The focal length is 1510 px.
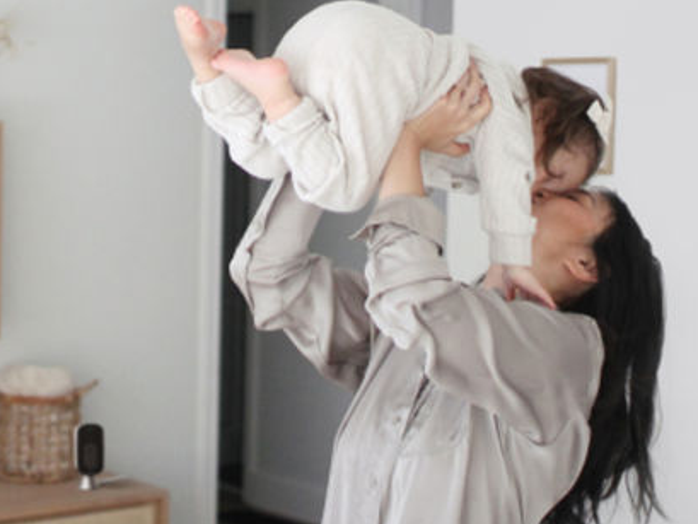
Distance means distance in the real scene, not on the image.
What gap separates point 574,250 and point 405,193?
0.32 m

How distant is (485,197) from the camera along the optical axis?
76.1 inches

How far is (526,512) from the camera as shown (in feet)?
6.66

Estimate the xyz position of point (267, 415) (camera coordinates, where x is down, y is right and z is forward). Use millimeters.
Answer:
(686, -366, 6734)

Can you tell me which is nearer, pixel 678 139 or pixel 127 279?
pixel 678 139

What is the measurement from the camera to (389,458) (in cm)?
200

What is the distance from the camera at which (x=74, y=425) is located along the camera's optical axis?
15.6 ft

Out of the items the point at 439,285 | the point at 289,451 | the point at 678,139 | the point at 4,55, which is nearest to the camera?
the point at 439,285

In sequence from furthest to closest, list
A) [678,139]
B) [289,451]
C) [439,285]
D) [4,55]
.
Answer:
[289,451] → [4,55] → [678,139] → [439,285]

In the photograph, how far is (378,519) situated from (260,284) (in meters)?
0.37

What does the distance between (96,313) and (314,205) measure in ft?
10.3

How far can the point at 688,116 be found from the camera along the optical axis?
3.64 meters

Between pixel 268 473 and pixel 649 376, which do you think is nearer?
pixel 649 376

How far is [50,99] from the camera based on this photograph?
4907 millimetres

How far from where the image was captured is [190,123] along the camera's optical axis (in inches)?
206

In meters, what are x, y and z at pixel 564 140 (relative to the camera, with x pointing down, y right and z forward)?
(-0.17, 0.29, 2.09)

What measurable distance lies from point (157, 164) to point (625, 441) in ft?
10.7

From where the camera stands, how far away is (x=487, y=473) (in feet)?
6.52

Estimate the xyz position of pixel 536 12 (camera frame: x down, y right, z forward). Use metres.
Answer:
(-0.65, 0.49, 3.99)

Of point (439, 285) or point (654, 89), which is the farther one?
point (654, 89)

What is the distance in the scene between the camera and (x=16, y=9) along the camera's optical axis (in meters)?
4.81

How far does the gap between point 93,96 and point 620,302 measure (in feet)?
10.6

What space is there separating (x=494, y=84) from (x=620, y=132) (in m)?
1.87
